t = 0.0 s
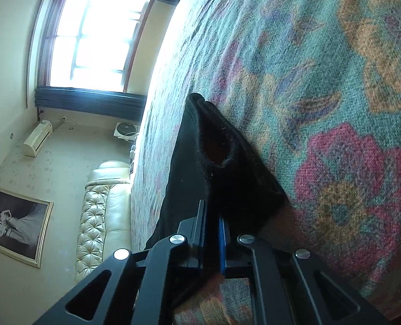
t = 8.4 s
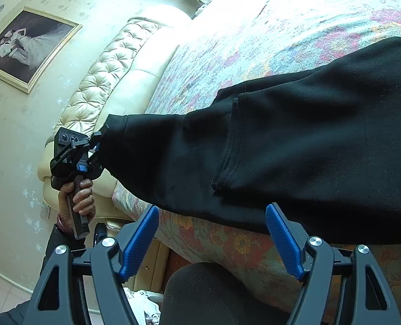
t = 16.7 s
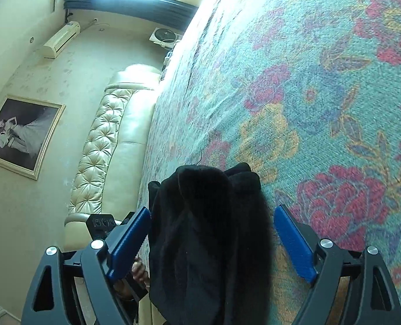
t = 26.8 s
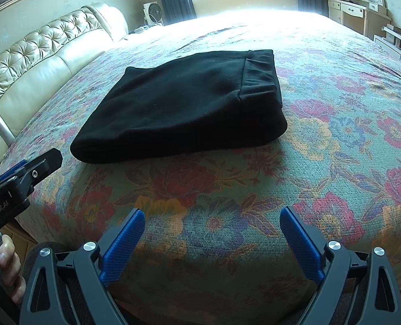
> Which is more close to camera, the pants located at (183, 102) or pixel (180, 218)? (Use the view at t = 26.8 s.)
Pixel (180, 218)
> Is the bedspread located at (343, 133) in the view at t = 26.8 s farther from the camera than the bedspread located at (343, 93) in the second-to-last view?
Yes
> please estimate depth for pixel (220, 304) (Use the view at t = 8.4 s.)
18.4 centimetres
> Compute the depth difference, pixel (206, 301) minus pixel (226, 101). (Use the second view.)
-10.2 centimetres
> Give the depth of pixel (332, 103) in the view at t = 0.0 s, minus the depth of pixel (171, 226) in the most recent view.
-10.2 centimetres
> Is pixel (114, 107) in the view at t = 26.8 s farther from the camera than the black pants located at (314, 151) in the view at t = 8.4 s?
Yes
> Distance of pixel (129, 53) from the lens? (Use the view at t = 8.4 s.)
117.6 centimetres
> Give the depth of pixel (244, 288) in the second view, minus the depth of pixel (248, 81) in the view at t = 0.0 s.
6.5 centimetres
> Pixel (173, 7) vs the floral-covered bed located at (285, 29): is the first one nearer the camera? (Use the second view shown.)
No
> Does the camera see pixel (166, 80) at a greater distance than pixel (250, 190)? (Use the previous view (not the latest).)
Yes
